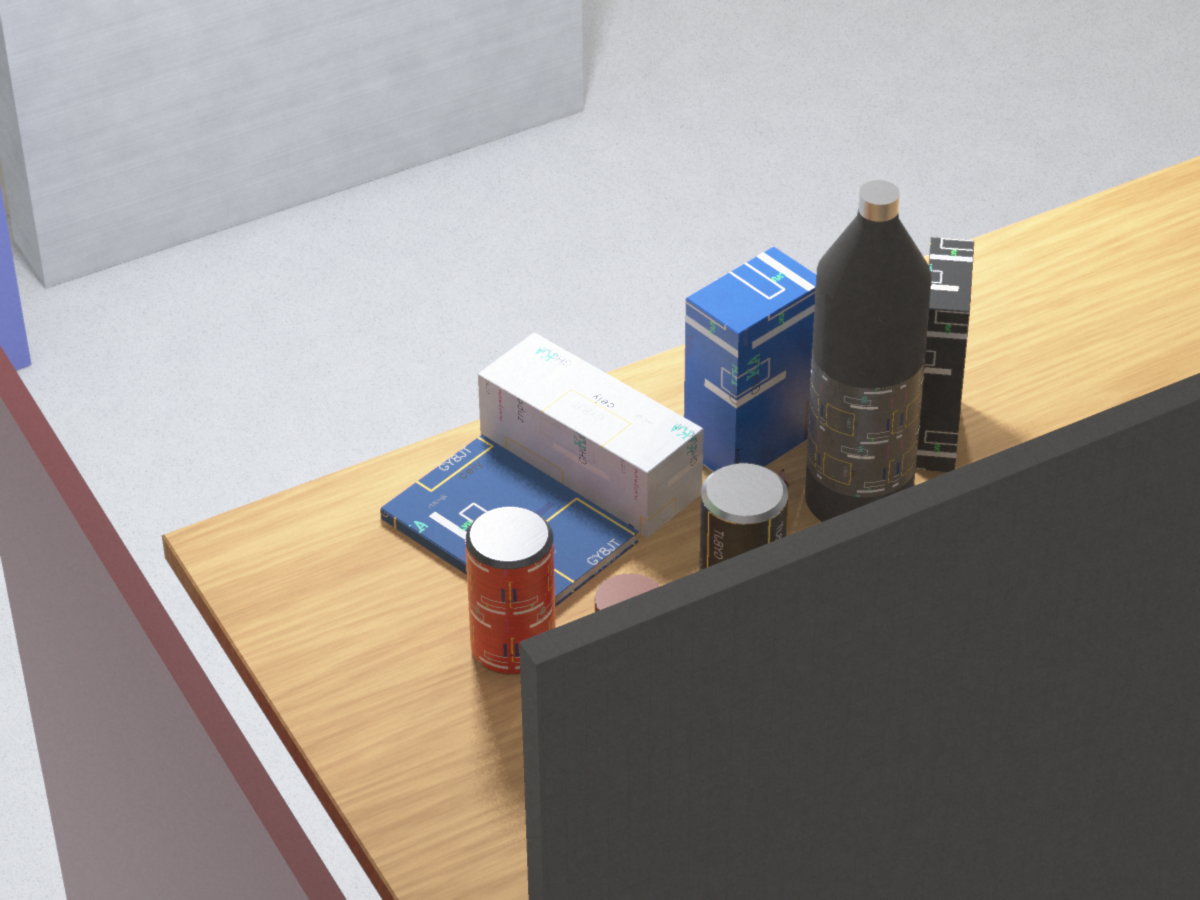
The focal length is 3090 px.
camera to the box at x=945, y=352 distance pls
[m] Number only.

2.44

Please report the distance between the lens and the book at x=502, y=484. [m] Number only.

2.51

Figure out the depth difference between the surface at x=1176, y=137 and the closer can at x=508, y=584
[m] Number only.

2.02

